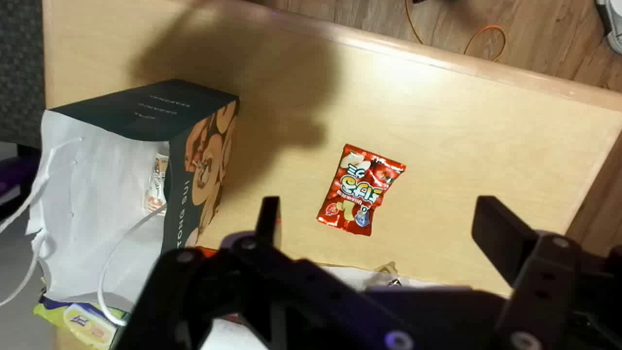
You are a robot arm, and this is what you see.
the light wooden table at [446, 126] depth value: 55.1 centimeters
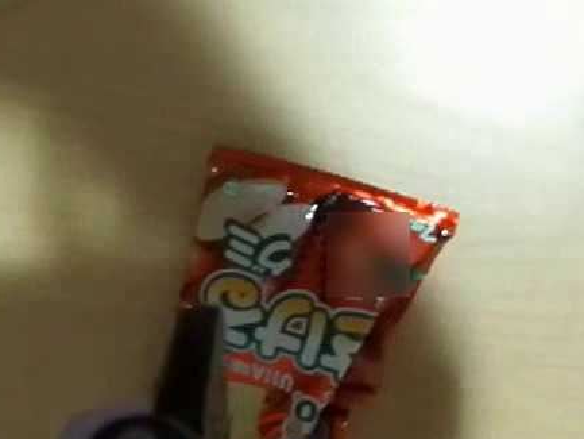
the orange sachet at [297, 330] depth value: 40.1 centimeters
